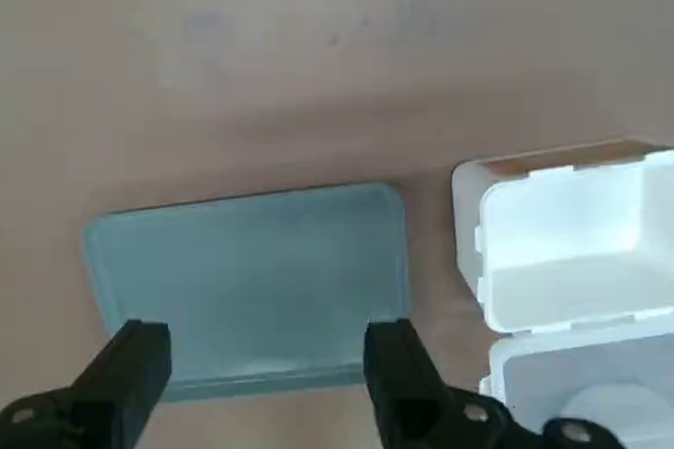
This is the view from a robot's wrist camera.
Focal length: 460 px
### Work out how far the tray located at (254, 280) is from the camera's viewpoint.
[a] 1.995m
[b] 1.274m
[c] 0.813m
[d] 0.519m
[d] 0.519m

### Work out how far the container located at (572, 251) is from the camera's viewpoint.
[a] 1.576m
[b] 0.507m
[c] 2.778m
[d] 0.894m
[b] 0.507m

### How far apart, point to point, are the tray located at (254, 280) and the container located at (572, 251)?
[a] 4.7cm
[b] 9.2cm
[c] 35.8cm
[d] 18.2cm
[c] 35.8cm

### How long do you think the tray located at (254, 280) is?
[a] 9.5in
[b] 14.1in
[b] 14.1in

